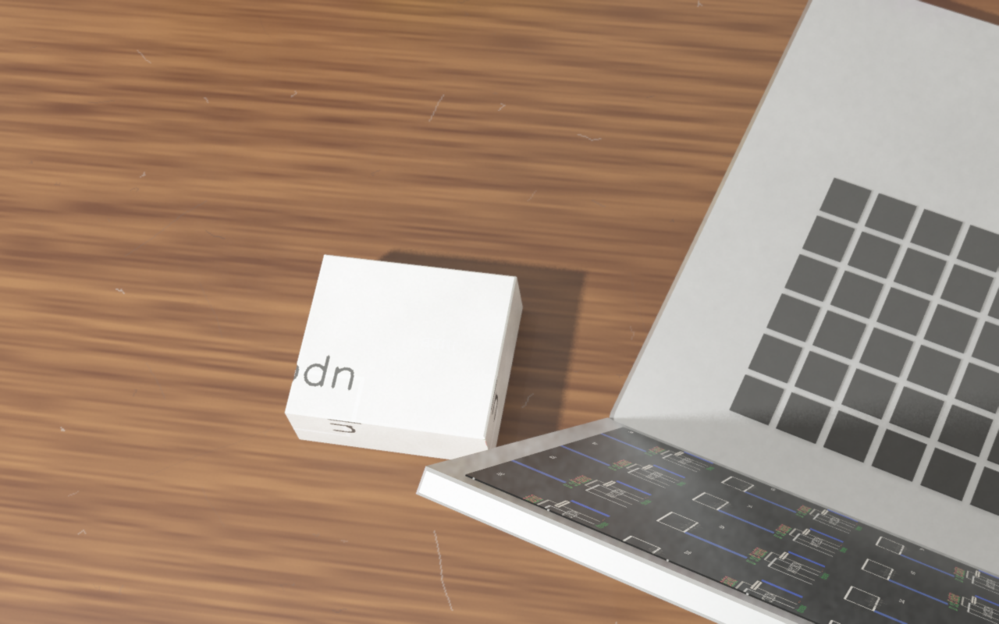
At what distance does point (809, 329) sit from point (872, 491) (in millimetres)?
70

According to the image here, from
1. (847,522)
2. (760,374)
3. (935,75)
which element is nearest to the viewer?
(847,522)

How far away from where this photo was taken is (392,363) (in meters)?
0.659

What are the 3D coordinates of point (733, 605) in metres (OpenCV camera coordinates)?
(0.059, 0.074, 0.431)

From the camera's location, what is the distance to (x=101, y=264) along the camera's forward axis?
72.5cm

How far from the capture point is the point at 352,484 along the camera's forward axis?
67.0 centimetres

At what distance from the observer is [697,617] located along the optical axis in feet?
2.077

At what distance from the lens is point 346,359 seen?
26.05 inches

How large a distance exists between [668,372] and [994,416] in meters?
0.124

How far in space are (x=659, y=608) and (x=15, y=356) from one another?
287 millimetres

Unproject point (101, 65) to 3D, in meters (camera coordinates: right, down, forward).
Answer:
(-0.180, -0.112, 0.771)

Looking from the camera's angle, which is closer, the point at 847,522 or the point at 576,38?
the point at 847,522

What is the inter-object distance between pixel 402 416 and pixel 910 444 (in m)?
0.192

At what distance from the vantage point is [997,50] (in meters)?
0.713

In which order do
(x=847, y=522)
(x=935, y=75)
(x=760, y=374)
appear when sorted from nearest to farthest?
(x=847, y=522), (x=760, y=374), (x=935, y=75)

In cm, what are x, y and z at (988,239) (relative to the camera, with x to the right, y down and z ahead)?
(19.3, -2.9, 67.4)

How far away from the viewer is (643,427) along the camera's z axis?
0.655 metres

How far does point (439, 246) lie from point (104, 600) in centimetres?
19.6

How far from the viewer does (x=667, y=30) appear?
2.455 feet

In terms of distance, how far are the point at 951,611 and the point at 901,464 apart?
13.0 centimetres

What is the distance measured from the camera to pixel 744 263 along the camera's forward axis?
0.682 m

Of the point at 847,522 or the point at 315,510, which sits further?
the point at 315,510

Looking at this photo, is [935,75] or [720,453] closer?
[720,453]
